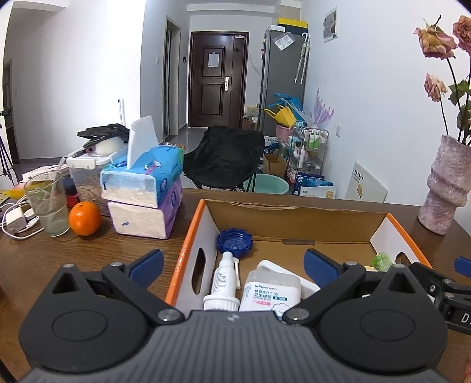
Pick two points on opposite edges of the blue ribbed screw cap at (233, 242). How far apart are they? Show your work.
Real span: about 5.4 cm
Endpoints: (216, 241), (252, 245)
Apparent span = sqrt((252 - 216)^2 + (245 - 241)^2) = 36 px
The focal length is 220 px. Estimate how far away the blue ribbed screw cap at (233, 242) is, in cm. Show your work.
Depth = focal length * real span / apparent span = 220 * 5.4 / 36 = 33.0 cm
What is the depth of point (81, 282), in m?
0.068
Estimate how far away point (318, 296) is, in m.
0.069
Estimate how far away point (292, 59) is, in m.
2.359
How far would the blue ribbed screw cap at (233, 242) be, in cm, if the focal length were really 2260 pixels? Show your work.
Depth = focal length * real span / apparent span = 2260 * 5.4 / 36 = 339.0 cm
